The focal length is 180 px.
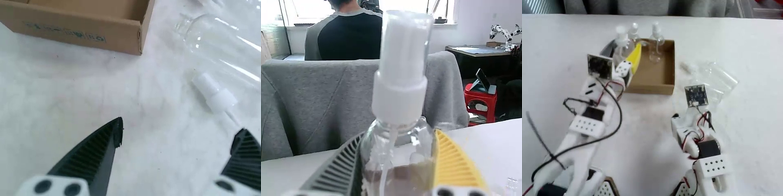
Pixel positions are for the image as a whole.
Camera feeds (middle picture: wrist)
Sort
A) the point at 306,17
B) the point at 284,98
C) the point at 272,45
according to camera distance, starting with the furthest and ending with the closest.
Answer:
1. the point at 306,17
2. the point at 272,45
3. the point at 284,98

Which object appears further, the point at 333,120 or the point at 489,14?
the point at 489,14

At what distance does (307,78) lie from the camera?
0.403 meters

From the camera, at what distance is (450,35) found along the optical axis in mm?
2776

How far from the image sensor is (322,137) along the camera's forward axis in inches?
18.06

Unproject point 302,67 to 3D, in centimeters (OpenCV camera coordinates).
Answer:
(-19.2, -6.7, 39.7)

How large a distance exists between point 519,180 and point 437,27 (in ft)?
8.946

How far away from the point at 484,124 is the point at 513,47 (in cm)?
195.1

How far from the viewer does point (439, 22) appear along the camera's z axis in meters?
2.742

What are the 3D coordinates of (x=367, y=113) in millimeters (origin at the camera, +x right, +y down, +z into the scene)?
(-57, 34, 430)

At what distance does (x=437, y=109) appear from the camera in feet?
1.598

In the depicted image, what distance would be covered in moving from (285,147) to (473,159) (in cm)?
42.2

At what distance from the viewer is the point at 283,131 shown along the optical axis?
1.421ft

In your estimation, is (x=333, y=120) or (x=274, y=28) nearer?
(x=333, y=120)

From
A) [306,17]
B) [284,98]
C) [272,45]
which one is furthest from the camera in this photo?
[306,17]

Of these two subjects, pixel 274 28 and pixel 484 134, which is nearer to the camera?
pixel 484 134

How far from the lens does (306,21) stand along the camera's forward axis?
2.257 meters

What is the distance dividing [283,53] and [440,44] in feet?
6.883

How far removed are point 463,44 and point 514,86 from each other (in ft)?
5.763

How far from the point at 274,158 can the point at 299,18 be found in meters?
2.274

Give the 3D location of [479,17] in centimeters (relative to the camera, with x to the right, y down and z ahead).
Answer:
(128.9, -119.0, 270.5)

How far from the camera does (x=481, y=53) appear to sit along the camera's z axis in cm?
203.2

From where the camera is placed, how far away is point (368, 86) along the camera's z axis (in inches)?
16.28
